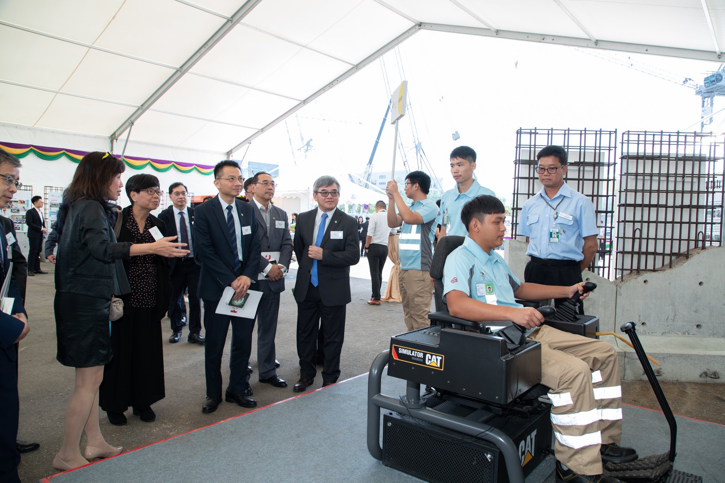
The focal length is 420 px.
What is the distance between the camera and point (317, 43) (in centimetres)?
779

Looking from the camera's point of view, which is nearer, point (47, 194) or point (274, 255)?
point (274, 255)

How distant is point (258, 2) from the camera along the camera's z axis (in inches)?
250

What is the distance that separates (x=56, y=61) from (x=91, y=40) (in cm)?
94

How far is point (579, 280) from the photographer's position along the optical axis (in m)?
2.92

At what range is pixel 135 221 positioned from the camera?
2.93 m

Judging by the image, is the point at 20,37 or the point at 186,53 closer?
the point at 20,37

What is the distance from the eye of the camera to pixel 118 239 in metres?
2.78

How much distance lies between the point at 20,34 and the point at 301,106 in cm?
521

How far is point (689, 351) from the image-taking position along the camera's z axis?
379 centimetres

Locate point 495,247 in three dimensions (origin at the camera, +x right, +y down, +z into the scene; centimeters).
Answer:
(68, 3, 213)

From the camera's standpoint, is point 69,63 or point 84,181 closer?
point 84,181

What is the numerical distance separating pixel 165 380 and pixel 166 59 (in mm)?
6170

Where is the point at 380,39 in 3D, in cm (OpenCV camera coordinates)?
(34, -386, 791)

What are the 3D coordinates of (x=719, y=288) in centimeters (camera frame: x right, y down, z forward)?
(345, 45, 401)

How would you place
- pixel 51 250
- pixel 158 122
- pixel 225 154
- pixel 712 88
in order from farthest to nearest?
pixel 712 88 → pixel 225 154 → pixel 158 122 → pixel 51 250

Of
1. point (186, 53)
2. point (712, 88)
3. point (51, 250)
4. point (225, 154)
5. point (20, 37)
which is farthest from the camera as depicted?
point (712, 88)

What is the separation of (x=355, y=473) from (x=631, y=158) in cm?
440

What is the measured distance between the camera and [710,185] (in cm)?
450

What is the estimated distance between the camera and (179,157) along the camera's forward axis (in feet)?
35.2

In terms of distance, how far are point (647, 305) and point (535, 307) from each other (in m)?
2.48

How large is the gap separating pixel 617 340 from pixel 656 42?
3296 millimetres

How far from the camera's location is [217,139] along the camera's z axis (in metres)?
10.8
